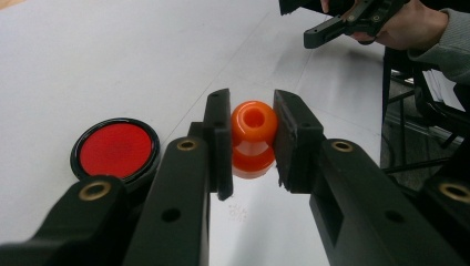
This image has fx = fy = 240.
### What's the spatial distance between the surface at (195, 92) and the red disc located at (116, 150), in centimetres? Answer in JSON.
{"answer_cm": 10.7}

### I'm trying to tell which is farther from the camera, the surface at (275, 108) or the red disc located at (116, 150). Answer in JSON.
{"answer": "red disc located at (116, 150)"}

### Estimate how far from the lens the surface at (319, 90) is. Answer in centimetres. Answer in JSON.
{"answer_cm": 30.2}

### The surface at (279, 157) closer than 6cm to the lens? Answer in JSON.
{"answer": false}

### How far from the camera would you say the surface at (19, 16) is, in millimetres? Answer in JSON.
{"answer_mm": 309}

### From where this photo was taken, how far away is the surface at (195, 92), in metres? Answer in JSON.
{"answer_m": 0.269}

